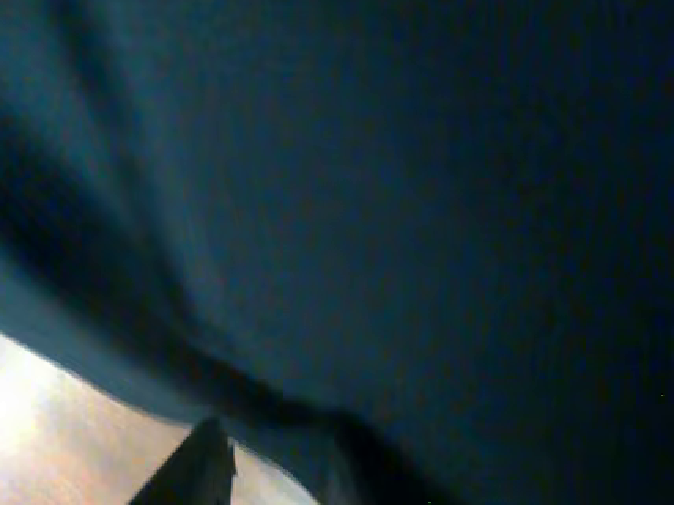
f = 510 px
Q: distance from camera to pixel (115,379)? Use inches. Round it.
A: 5
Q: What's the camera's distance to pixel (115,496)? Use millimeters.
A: 162
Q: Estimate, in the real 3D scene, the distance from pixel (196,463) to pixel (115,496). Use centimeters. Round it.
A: 12
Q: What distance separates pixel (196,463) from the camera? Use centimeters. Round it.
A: 7
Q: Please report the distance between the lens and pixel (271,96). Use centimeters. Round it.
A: 9
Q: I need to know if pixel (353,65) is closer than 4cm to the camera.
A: no
